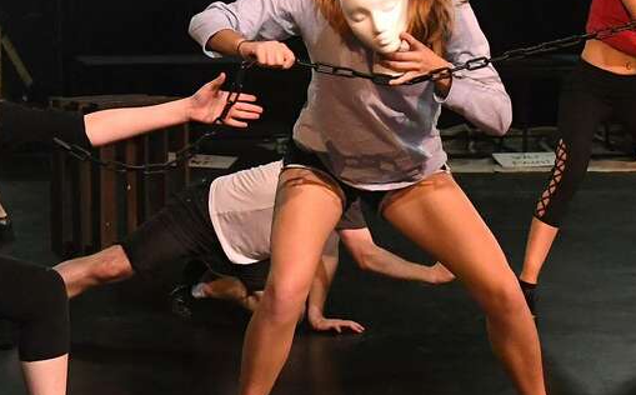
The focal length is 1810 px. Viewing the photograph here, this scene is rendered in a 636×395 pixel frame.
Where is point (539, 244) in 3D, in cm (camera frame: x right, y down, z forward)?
(77, 16, 631)

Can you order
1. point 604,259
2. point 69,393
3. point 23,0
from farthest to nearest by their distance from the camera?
point 23,0 > point 604,259 > point 69,393

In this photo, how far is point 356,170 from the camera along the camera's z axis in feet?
13.1

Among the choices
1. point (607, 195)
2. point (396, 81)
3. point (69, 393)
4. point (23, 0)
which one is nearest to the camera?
point (396, 81)

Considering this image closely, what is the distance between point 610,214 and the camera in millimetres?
8803

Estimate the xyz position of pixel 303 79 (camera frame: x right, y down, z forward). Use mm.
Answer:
(-95, -752, 11559)

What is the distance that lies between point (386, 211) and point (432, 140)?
0.19m

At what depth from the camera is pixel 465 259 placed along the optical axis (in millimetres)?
3978

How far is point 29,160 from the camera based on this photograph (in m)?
11.7

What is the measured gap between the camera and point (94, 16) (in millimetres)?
12853

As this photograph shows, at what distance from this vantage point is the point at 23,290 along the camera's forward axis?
13.3ft

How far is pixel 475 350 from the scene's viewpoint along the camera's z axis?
5604mm

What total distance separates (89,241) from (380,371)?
243 cm

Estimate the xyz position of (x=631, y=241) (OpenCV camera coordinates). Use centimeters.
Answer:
(137, 19, 790)

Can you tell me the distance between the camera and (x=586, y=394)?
16.5 ft

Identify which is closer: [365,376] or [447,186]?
[447,186]

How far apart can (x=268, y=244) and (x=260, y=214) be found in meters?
0.14

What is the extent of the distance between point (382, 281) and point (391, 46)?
328cm

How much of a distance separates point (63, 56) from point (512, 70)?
3.35 metres

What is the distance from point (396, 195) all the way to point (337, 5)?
0.44m

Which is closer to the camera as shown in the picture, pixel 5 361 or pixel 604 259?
pixel 5 361

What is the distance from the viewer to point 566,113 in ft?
20.4

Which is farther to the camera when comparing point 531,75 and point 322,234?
point 531,75
